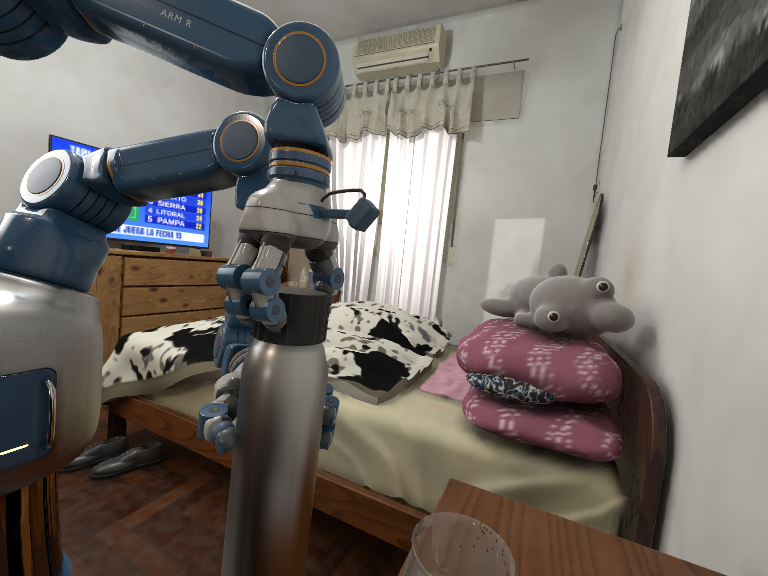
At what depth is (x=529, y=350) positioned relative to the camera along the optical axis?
3.140 ft

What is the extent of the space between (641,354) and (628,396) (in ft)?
0.547

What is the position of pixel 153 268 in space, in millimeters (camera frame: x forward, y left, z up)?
(2483, 1679, 142)

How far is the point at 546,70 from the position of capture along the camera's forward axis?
2723 mm

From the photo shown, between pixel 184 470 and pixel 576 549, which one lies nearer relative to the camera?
pixel 576 549

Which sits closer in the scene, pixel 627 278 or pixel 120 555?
pixel 120 555

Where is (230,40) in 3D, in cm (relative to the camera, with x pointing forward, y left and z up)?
(29.9, 13.5, 21.7)

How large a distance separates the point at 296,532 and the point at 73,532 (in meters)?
1.390

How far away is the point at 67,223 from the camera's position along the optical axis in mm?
552

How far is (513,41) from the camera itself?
2820 mm

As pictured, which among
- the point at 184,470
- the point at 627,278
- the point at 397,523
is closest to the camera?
the point at 397,523

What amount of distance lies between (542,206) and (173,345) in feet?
8.844

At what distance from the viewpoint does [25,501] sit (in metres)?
0.503

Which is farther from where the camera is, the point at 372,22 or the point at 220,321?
the point at 372,22

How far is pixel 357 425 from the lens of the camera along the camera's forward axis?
3.534 feet

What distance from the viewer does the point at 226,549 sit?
13.13 inches

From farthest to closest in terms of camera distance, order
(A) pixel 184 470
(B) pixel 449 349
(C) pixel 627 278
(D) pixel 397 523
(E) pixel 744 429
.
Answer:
1. (B) pixel 449 349
2. (A) pixel 184 470
3. (C) pixel 627 278
4. (D) pixel 397 523
5. (E) pixel 744 429

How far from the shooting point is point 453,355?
1.808 metres

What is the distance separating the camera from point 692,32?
0.840 m

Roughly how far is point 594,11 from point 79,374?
12.017ft

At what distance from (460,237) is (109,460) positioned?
2708 millimetres

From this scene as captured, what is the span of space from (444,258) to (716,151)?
7.758 feet

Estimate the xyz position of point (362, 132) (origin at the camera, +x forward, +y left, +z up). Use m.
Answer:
(3.291, 0.208, 1.501)
